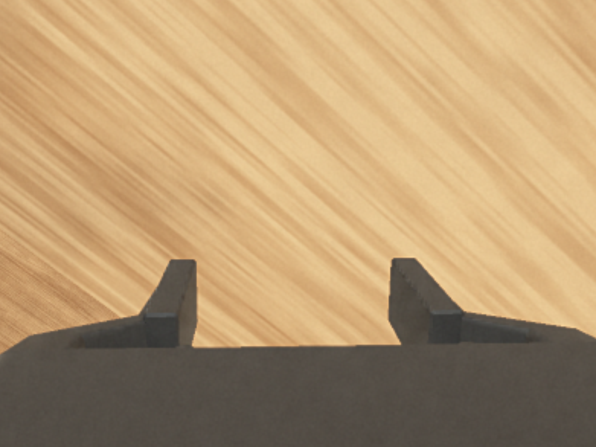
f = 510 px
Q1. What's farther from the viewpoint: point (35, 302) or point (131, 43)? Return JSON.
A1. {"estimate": "point (35, 302)"}

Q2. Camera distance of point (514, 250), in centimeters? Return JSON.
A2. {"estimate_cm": 19.5}

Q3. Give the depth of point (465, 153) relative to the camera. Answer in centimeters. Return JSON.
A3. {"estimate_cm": 17.8}

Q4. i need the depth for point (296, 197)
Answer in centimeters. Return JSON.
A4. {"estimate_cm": 19.4}

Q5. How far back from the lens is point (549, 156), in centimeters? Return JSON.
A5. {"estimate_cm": 17.5}

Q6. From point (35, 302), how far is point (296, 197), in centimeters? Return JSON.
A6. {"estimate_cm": 120.0}

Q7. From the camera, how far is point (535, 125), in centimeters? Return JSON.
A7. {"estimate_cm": 17.0}

